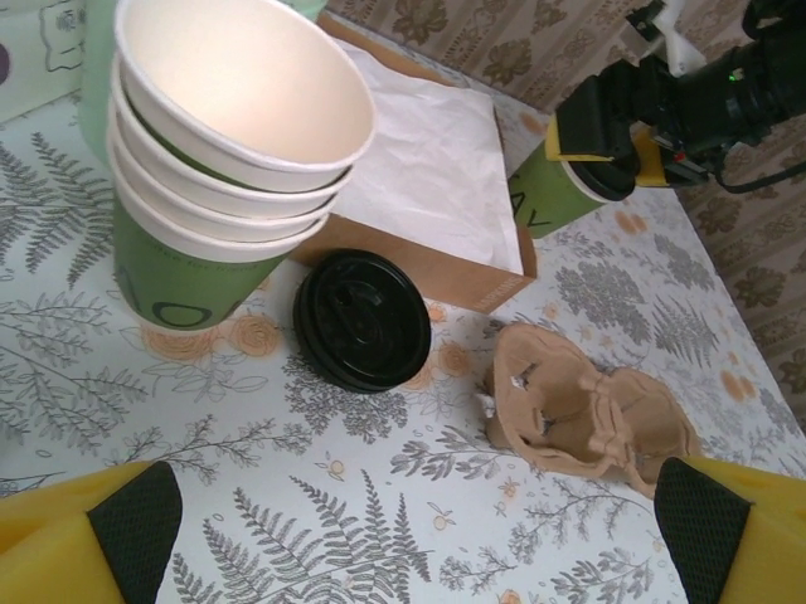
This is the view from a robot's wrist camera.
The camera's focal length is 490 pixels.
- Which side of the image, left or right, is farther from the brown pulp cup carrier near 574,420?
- Left.
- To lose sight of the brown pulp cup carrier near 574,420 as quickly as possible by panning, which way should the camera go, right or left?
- Left.
